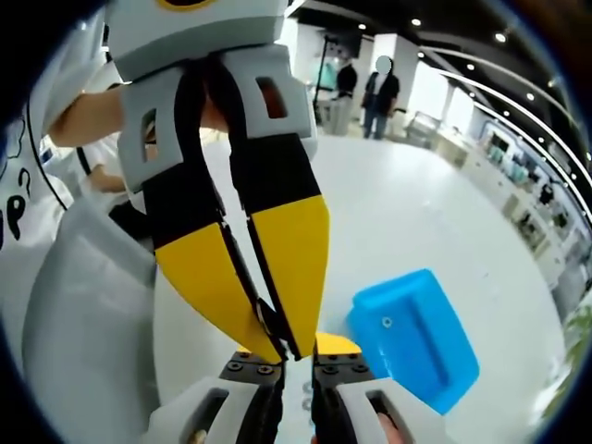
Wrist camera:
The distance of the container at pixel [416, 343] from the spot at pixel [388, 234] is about 7.8 in.
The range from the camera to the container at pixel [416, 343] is 7.5 in.
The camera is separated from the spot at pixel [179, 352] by 6.4 in.
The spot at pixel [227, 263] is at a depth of 2.0 in.
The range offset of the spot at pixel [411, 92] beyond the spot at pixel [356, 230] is 92.3 in.
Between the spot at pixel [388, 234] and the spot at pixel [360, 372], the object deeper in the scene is the spot at pixel [388, 234].
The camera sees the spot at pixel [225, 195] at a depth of 14.2 in.
